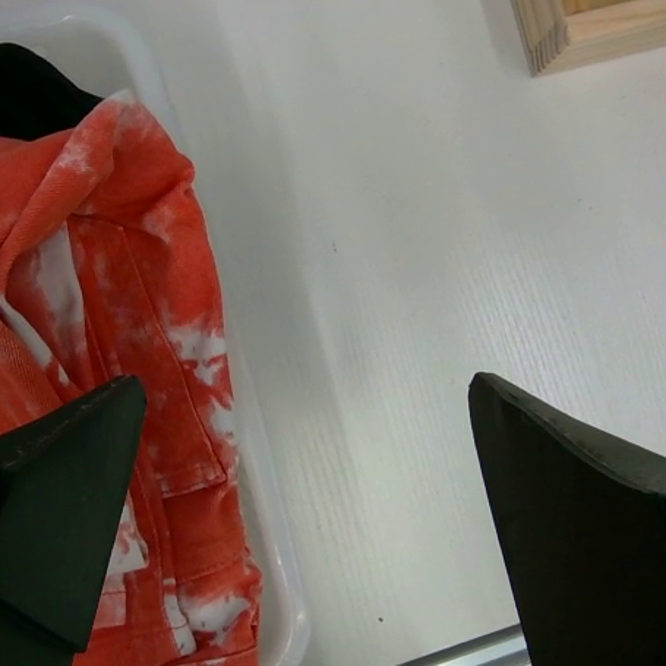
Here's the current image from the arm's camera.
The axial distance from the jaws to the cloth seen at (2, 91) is 0.152 m.
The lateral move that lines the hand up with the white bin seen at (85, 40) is 0.107 m left.
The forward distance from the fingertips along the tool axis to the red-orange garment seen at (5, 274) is 0.041 m.
